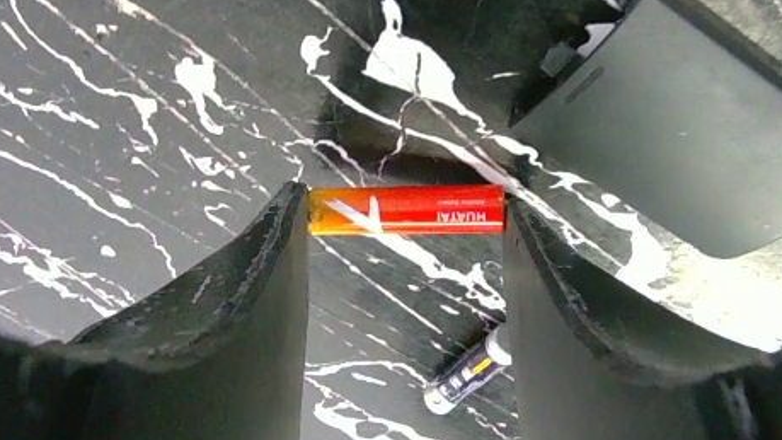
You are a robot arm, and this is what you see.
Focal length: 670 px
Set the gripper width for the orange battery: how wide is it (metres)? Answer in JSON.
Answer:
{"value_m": 0.010}
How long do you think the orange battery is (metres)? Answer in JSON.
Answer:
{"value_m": 0.040}
